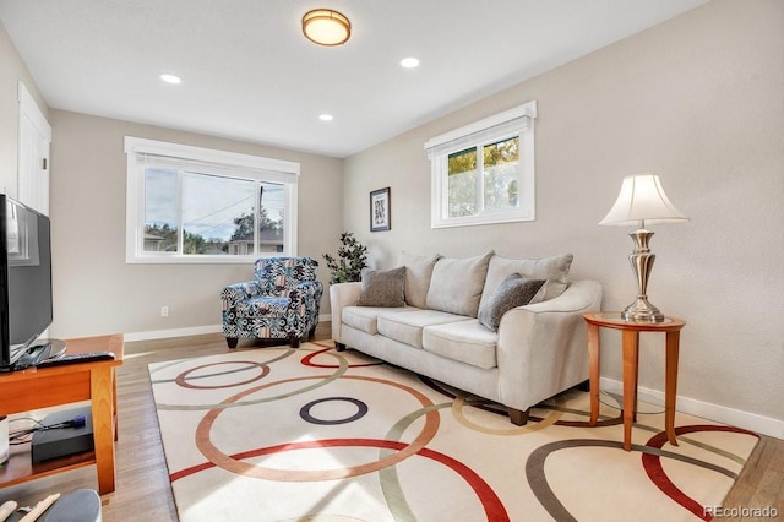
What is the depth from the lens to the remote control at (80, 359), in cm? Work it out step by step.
Edge pixels: (37, 363), (114, 354)
Real span across the line of sight ~ 30.6 cm
Span in the image = sqrt((114 - 37)**2 + (363 - 354)**2) = 78 px
Focal length ~ 380 px
Depth = focal length * real span / span in the image = 380 * 30.6 / 78 = 149.1 cm
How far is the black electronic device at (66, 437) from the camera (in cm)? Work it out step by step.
Edge pixels: (31, 441), (92, 426)
Real span across the line of sight ~ 25.5 cm
Span in the image = sqrt((92 - 31)**2 + (441 - 426)**2) = 63 px
Depth = focal length * real span / span in the image = 380 * 25.5 / 63 = 153.8 cm
